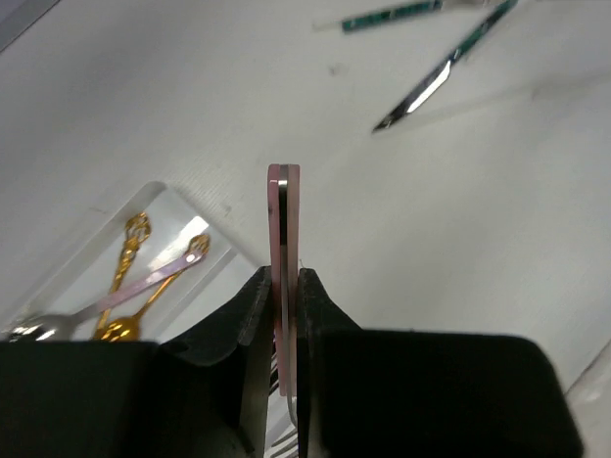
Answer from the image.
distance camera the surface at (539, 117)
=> about 440 millimetres
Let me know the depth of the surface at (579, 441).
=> about 30 millimetres
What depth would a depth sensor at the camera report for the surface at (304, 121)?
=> about 417 millimetres
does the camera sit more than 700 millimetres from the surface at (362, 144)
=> no
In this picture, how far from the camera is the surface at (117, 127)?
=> about 400 millimetres
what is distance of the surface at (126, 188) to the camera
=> about 398 millimetres
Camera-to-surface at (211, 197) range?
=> about 405 millimetres
